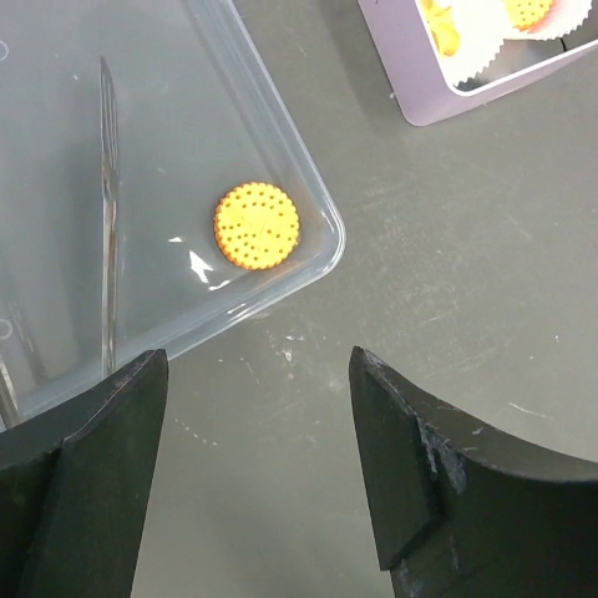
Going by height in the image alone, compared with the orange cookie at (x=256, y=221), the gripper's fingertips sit lower.
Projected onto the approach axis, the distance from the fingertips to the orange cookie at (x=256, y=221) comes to 4.9 inches.
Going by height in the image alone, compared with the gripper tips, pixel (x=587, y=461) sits lower.
